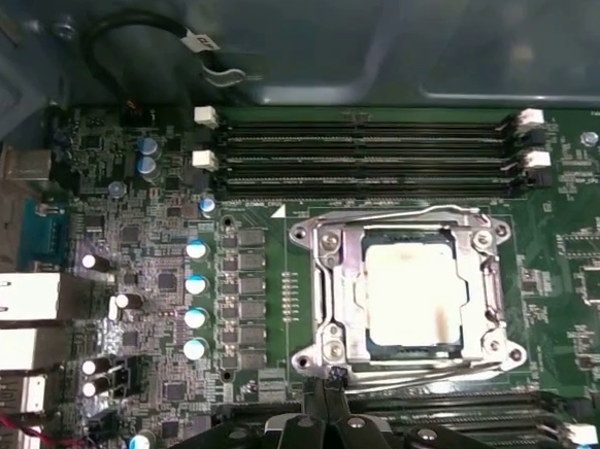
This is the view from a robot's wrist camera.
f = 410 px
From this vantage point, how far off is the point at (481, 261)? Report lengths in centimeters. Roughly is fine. The point at (481, 261) sits 18 cm from the camera.
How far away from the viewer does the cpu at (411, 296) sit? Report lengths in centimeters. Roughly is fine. The camera sees the cpu at (411, 296) at a depth of 17 cm.
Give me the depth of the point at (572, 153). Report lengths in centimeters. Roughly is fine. The distance from the camera to the point at (572, 153) is 20 cm.
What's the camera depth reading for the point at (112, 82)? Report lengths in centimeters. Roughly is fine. The distance from the camera to the point at (112, 82) is 16 cm.
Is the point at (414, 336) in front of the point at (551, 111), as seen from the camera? Yes.
